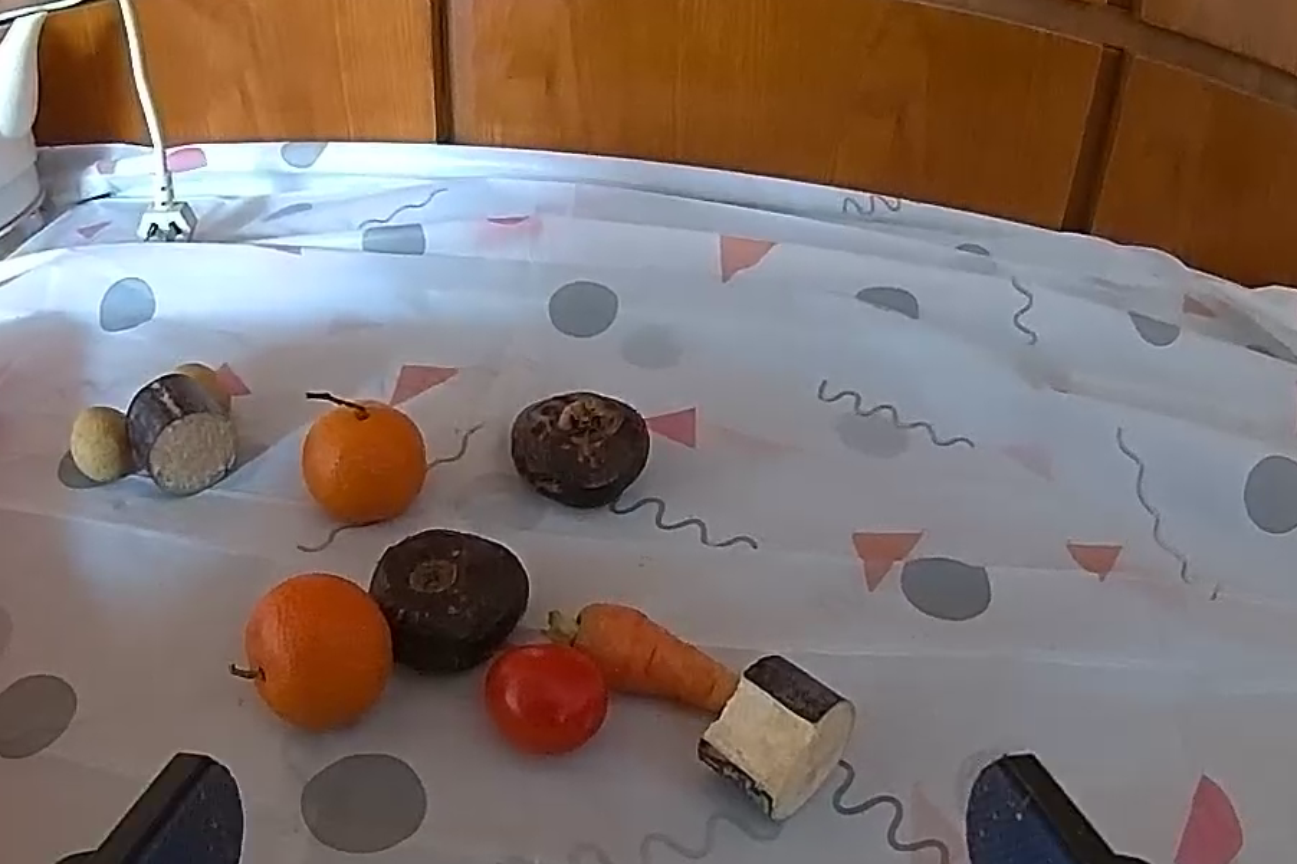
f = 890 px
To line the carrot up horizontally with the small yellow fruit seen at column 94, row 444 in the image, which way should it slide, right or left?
left
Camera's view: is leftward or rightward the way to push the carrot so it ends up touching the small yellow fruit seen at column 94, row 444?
leftward
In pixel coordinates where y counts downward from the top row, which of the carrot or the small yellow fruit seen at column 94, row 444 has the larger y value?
the carrot
